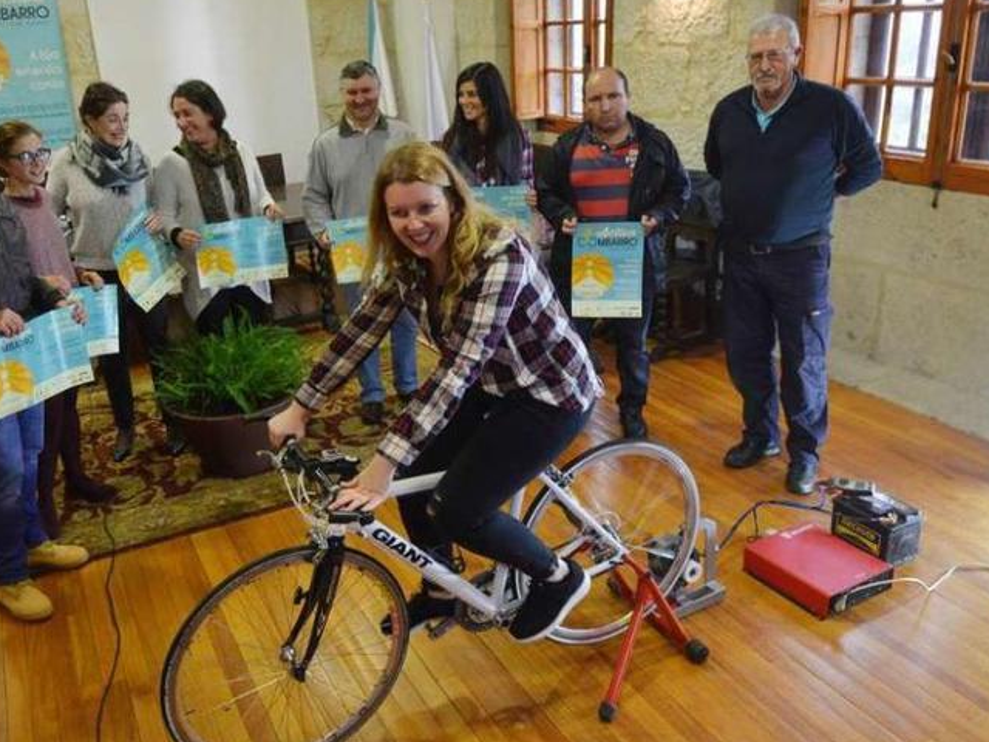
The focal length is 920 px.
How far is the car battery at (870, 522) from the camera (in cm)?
274.4
